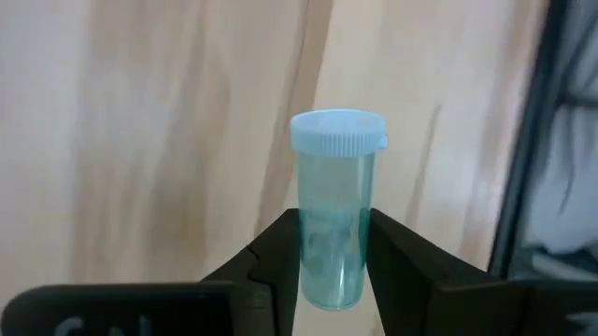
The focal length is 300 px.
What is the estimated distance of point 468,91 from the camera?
17.4 cm

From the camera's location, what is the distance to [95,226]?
0.138 meters

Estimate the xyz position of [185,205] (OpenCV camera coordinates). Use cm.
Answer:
(-5.6, 1.7, 14.6)

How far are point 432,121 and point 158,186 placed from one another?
0.148 metres

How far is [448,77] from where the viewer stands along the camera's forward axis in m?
0.170

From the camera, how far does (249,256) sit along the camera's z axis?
7.0 centimetres

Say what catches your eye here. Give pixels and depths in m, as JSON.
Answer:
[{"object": "teal bottle", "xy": [334, 205], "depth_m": 0.090}]

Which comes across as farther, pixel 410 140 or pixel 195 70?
pixel 410 140

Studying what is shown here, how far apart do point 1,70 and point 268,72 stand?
0.368 feet

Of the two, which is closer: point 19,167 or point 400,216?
point 19,167

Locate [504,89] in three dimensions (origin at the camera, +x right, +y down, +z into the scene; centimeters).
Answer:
(12.0, -4.9, 17.9)

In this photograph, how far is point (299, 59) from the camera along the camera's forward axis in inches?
5.98

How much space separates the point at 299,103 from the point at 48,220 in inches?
5.01

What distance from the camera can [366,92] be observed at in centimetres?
16.1

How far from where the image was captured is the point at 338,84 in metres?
0.157

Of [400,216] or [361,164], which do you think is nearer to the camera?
[361,164]

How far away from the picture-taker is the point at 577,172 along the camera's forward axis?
0.632ft

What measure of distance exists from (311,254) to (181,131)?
8.8cm
